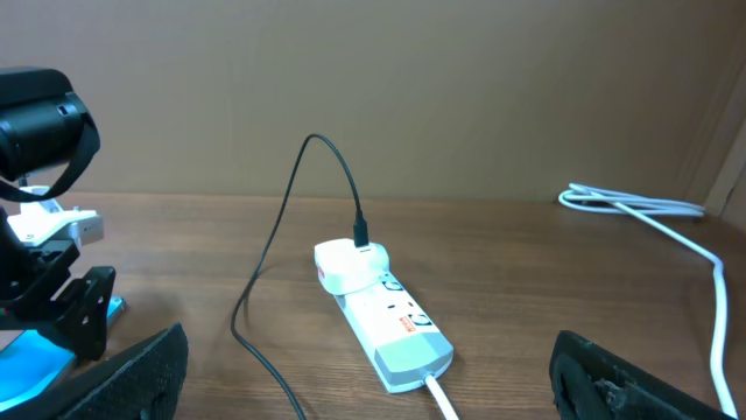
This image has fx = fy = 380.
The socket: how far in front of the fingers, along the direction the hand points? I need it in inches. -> 8.2 inches
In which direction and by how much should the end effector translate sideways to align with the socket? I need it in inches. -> right 0.3 inches
